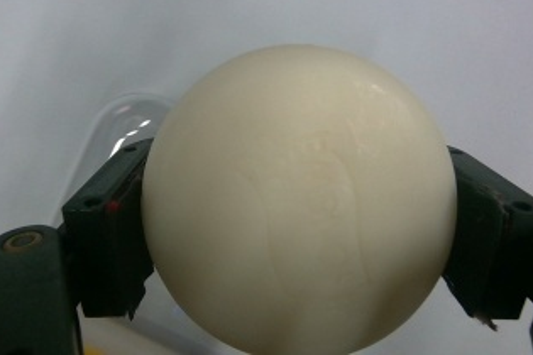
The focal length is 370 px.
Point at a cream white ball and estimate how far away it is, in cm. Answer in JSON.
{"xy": [300, 191], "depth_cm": 6.9}
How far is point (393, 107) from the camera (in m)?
0.072
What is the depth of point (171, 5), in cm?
16.0
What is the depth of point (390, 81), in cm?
7.5
